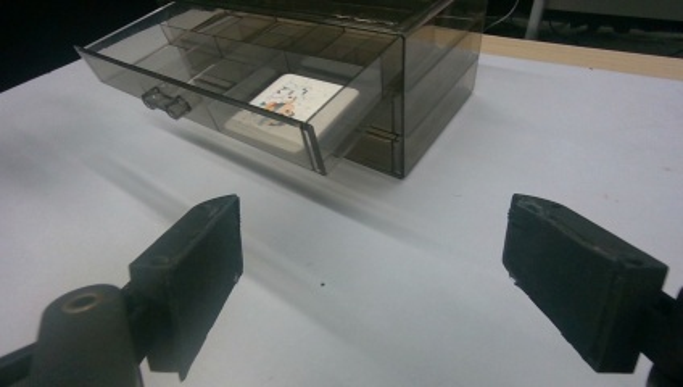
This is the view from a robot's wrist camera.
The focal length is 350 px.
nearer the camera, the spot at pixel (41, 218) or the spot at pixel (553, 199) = spot at pixel (553, 199)
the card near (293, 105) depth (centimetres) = 20
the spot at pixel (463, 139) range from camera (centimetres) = 27
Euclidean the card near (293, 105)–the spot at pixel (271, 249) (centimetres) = 9
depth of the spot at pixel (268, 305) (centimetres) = 20
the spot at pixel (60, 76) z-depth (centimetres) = 47
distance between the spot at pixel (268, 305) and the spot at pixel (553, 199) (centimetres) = 19
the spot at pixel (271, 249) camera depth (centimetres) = 22
